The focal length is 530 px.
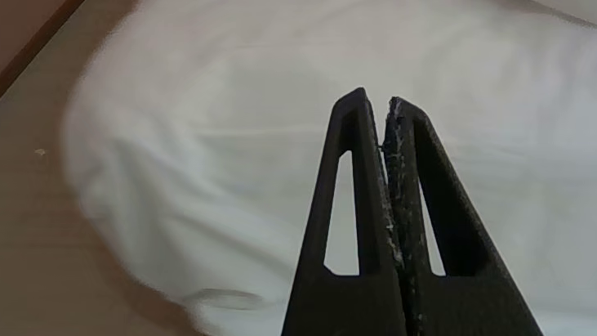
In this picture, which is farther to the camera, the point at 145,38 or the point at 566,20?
the point at 145,38

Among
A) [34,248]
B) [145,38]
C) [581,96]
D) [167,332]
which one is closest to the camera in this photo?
[581,96]

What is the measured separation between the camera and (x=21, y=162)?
48.13 inches

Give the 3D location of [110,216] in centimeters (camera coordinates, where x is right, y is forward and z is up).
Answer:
(-16.9, 49.8, -4.3)

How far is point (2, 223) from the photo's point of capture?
1.102 metres

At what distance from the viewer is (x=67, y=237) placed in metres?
1.059

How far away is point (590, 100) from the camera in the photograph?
388 mm

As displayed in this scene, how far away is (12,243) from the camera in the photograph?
1062mm

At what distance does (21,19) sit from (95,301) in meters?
0.910

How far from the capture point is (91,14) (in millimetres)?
1682

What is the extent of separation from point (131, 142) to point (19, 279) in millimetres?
704

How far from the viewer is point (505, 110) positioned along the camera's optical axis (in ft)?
1.295

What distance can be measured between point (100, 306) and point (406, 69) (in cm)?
74.5

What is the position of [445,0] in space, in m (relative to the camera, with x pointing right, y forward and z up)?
(0.138, 0.479, 0.157)

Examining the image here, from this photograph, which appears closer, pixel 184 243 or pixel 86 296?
pixel 184 243

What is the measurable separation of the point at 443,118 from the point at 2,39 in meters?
1.366

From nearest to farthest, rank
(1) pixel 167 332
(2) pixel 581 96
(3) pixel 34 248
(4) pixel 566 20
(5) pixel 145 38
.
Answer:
(2) pixel 581 96
(4) pixel 566 20
(5) pixel 145 38
(1) pixel 167 332
(3) pixel 34 248

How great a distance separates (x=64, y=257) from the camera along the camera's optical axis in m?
1.028

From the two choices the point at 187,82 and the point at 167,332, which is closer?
the point at 187,82

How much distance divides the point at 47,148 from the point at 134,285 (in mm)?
467

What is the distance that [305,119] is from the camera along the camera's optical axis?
421mm

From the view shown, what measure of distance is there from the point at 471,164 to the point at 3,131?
122.9 centimetres

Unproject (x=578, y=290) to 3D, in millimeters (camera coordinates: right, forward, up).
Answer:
(257, 470, -112)
